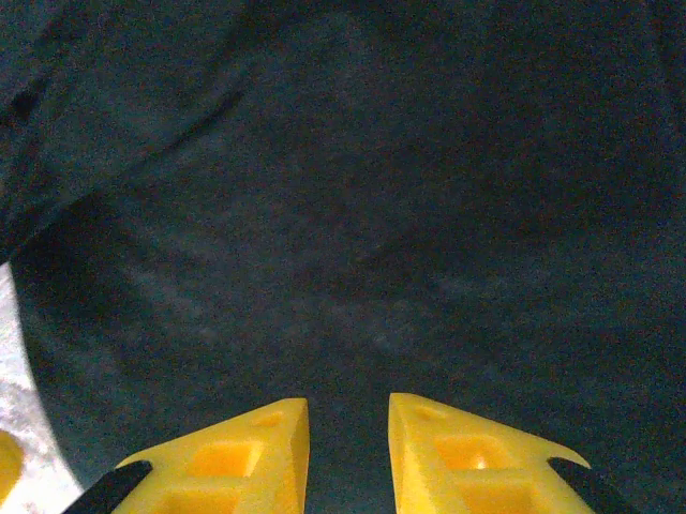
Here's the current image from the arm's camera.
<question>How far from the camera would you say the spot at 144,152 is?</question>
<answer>15.2 centimeters</answer>
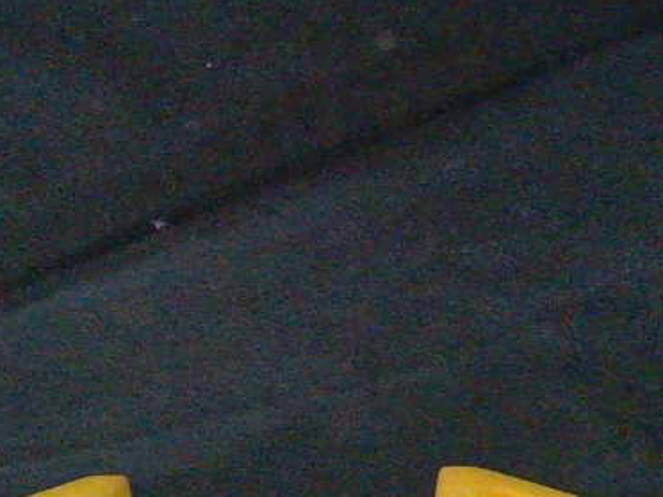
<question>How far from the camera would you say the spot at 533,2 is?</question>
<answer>12.7 centimeters</answer>
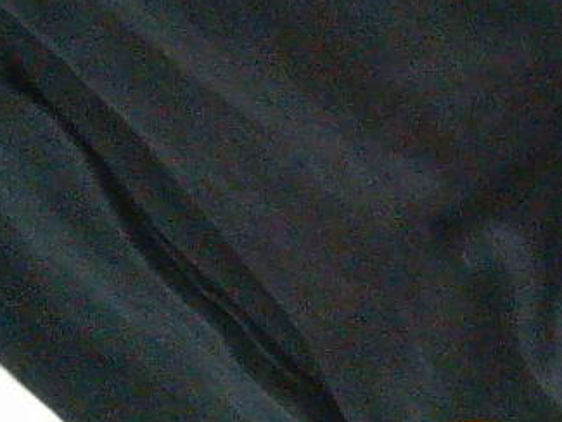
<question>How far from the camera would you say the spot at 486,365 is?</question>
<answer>14.8 centimeters</answer>
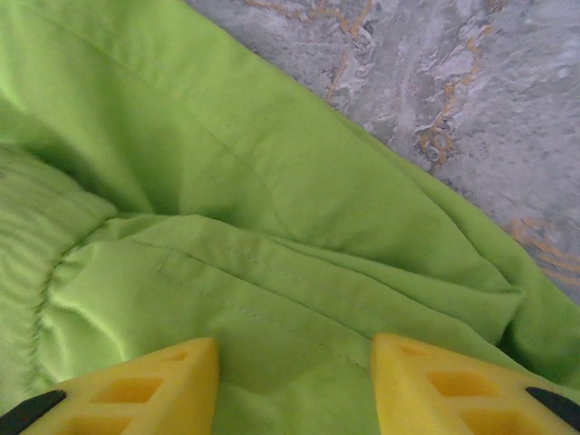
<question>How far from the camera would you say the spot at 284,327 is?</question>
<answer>9.6 centimeters</answer>
